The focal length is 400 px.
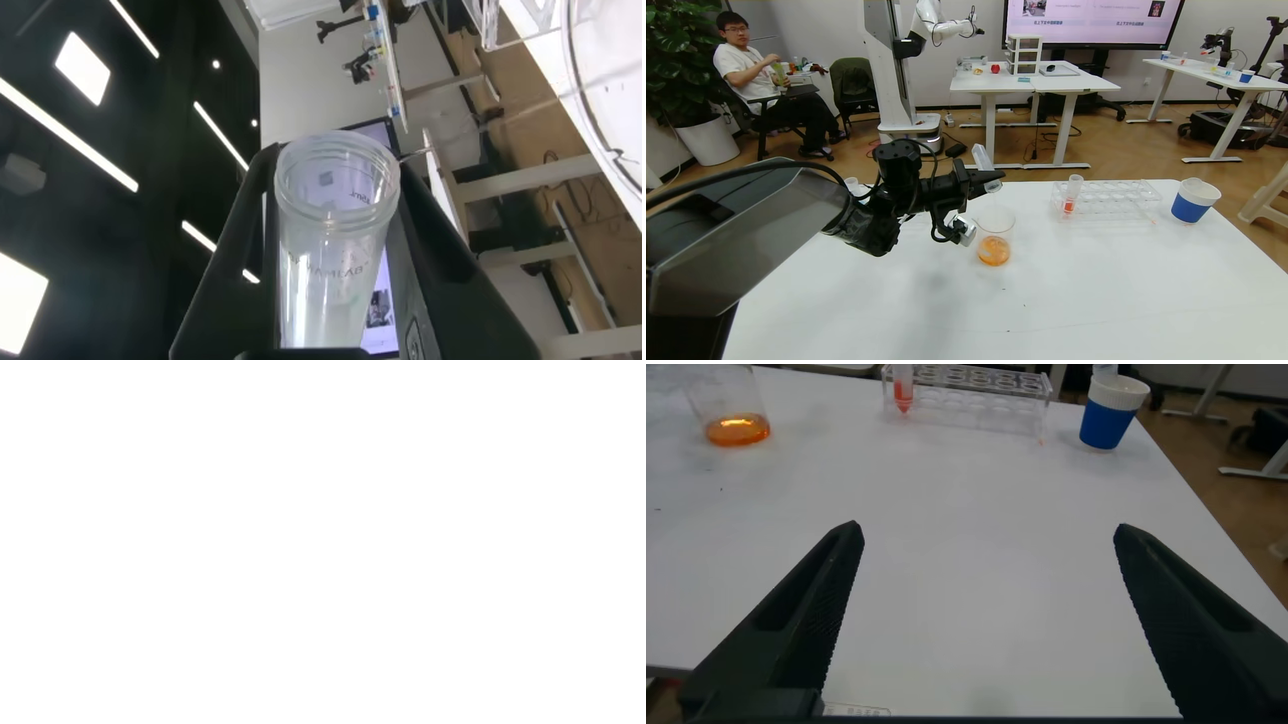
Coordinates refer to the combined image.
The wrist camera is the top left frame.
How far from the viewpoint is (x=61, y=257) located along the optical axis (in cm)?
323.6

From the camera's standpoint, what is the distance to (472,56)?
134.97 inches

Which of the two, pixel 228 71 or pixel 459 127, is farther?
pixel 228 71

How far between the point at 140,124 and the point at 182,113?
2.328ft

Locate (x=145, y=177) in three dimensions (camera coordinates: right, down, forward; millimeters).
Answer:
(-1932, -27, 4235)

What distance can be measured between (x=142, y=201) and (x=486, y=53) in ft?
11.61

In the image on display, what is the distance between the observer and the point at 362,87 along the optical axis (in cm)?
412.6

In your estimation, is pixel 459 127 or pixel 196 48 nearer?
pixel 459 127

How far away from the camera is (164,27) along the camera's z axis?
492.5cm

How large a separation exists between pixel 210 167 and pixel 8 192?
256.4cm

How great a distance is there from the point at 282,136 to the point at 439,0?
1.96 meters

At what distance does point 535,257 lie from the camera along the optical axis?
92.24 inches

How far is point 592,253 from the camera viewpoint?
2.15m

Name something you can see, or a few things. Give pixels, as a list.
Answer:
- tube (332,251)

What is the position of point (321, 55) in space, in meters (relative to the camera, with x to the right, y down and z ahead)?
(-0.006, -1.419, 4.531)

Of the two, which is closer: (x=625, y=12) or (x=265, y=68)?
(x=625, y=12)

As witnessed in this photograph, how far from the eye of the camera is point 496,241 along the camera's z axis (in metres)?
2.92

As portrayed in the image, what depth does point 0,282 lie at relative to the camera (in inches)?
97.20
